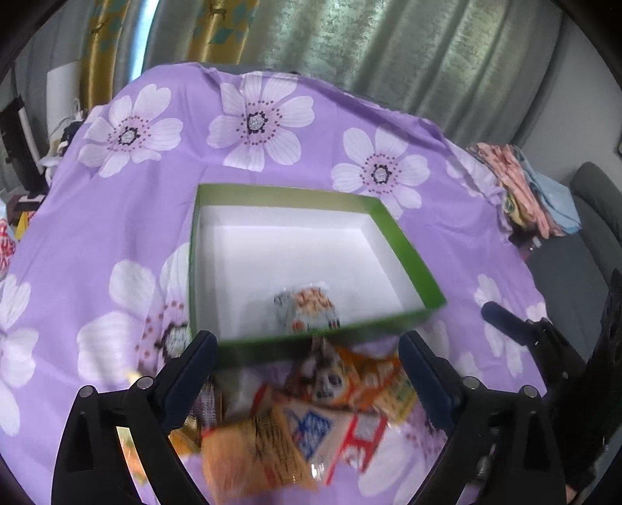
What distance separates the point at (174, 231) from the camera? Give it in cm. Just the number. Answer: 28.7
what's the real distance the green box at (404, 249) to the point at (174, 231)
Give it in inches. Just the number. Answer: 12.5
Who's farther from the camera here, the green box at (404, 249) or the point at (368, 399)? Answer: green box at (404, 249)
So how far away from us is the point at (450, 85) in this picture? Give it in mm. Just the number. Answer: 698
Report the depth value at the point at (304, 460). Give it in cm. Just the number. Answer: 14.1
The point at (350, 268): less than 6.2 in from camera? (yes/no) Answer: no
